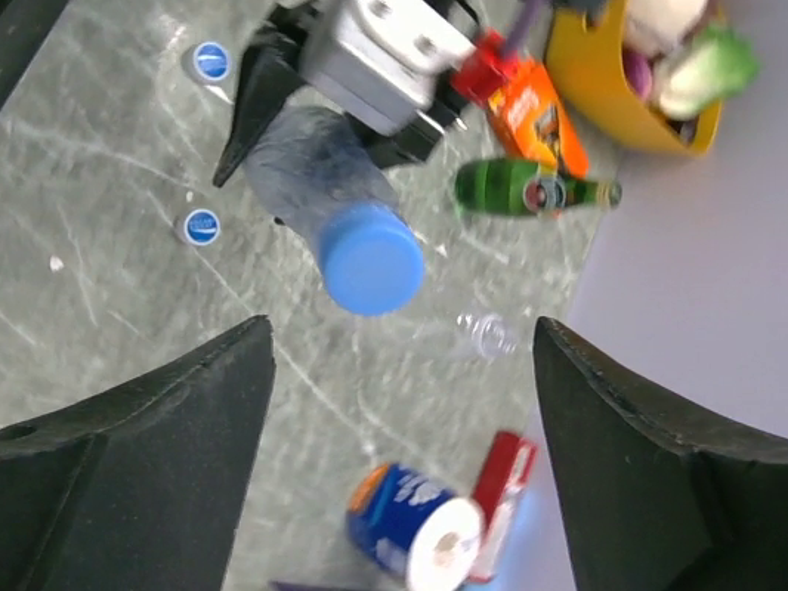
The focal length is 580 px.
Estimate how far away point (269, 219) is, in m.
0.518
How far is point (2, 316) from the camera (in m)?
0.389
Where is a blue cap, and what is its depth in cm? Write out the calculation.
Pixel: (370, 256)
Opposite edges: (344, 211), (394, 310)
Size in the image = sqrt((394 - 344)^2 + (310 - 211)^2) = 111 px
Actual size: about 3.4 cm
Distance from the camera = focal length * actual size / size in the image = 580 * 3.4 / 111 = 17.8 cm
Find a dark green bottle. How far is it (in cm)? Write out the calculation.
Pixel: (501, 188)
Opposite edges: (535, 215), (539, 165)
Size in the image = sqrt((539 - 535)^2 + (215 - 165)^2) = 50 px
Actual size: about 5.2 cm
Distance from the camera = focal length * actual size / size in the image = 580 * 5.2 / 50 = 60.3 cm
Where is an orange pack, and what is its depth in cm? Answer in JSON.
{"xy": [527, 115], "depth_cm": 70.8}
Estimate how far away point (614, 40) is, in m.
0.661
